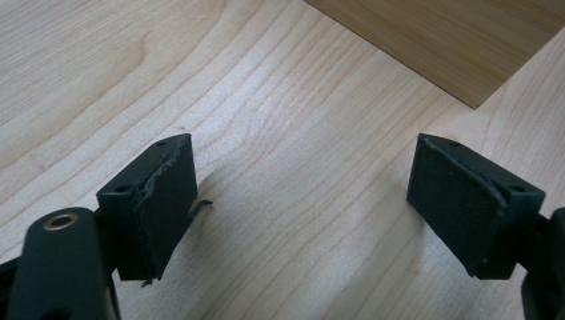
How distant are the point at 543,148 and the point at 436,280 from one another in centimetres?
6.9

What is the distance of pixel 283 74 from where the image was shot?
0.408 feet

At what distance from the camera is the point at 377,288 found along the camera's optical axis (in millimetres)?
88

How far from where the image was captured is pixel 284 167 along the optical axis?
106 millimetres

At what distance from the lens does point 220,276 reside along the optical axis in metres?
0.09

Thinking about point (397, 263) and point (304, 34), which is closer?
point (397, 263)

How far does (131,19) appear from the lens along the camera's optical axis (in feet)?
0.45

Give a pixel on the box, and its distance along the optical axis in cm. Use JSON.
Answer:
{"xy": [453, 46], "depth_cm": 10.6}

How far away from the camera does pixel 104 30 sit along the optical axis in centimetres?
13.5

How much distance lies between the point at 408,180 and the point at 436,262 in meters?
0.03

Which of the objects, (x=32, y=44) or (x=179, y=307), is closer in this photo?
(x=179, y=307)

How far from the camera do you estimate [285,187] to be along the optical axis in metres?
0.10

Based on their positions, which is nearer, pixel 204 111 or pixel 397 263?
pixel 397 263

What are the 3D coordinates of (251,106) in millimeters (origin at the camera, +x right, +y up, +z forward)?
(-13, 22, 117)

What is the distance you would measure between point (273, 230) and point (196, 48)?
0.291 feet

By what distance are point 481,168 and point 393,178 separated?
0.137 feet

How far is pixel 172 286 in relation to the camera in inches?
3.50

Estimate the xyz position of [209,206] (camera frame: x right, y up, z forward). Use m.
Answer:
(-0.025, -0.016, 0.100)
